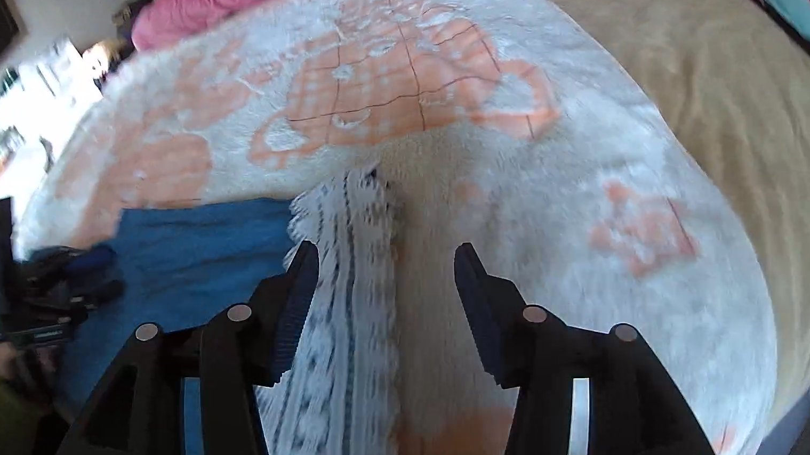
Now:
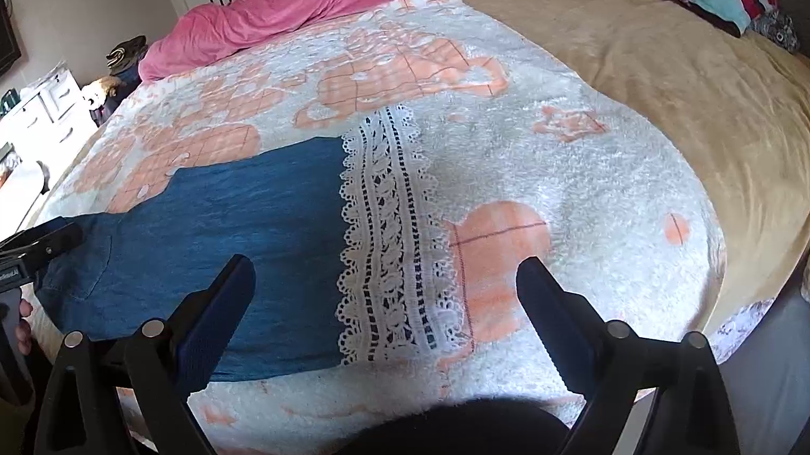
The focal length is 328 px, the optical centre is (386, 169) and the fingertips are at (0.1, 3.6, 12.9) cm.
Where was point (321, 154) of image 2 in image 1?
[261, 234]
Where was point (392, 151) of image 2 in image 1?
[340, 276]
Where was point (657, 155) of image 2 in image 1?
[748, 323]
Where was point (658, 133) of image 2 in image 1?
[759, 274]
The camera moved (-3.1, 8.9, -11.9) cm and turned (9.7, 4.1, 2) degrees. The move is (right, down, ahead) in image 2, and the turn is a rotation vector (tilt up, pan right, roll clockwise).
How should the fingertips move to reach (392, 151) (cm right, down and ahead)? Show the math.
Same point in image 1: (340, 276)
Lens distortion: small
With the camera's turn undone = (340, 276) rotated by (-9.7, -4.1, -2) degrees = (316, 346)
Parallax in y = 346 - 151 = 195 px
Pixels from centre = 346 - 169 = 177 px
Depth = (focal length · move down - pixels from centre · move ahead) / parallax = (328 · 8.9 - 177 · (-11.9)) / 195 = (2919.2 - (-2106.3)) / 195 = 5025.5 / 195 = 25.8 cm
Right of the camera = (x - centre x) · depth / focal length = (392 - 386) · 25.8 / 328 = 0.5 cm
Down from the camera = (y - centre y) · depth / focal length = (151 - 169) · 25.8 / 328 = -1.4 cm
From the fingertips = (right, down, depth) - fingertips = (0.5, -1.4, 25.8) - (0.1, 3.6, 12.9) = (0.4, -5.0, 12.9) cm
Is that point where the fingertips would close? no
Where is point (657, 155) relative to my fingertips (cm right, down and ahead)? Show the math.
Same point in image 1: (748, 323)
Lens distortion: too large to triangulate
Estimated depth ≈ 18.3 cm
Right of the camera ≈ 20.4 cm
Down from the camera ≈ -1.0 cm
From the fingertips = (right, down, depth) - fingertips = (20.4, -1.0, 18.3) - (0.1, 3.6, 12.9) = (20.3, -4.6, 5.4) cm
Is that point where the fingertips would close? no
